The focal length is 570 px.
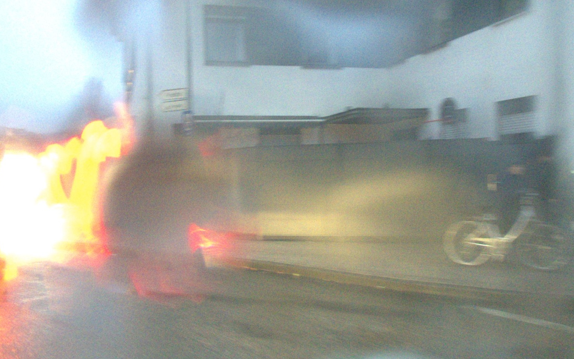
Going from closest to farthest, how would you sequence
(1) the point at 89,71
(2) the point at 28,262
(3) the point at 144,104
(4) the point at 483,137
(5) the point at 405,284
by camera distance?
(5) the point at 405,284
(2) the point at 28,262
(4) the point at 483,137
(3) the point at 144,104
(1) the point at 89,71

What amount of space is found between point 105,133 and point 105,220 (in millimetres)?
19881

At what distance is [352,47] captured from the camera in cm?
1857

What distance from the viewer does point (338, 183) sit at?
39.6ft

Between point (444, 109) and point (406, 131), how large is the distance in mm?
2518

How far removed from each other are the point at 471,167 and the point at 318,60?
1232cm

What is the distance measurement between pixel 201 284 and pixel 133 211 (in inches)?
350

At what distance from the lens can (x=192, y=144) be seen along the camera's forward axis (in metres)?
13.9

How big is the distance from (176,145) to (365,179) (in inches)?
282

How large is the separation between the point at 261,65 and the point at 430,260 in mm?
9985

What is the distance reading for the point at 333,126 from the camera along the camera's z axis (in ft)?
60.4

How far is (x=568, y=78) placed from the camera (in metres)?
11.2

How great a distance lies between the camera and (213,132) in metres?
17.3

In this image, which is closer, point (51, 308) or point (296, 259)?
point (51, 308)

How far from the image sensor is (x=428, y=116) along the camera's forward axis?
16349 mm

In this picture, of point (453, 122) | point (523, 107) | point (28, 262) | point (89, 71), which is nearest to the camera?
point (28, 262)

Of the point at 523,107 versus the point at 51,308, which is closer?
the point at 51,308

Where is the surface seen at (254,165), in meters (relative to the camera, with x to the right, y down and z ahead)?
(-0.71, -0.29, 12.58)

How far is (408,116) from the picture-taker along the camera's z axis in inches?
645

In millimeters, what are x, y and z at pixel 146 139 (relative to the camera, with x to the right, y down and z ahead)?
(-4098, -1115, 16767)

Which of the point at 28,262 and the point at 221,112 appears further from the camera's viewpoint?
the point at 221,112

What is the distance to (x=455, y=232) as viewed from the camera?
918cm

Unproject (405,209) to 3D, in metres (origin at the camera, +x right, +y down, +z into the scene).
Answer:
(2.41, 0.57, 11.65)
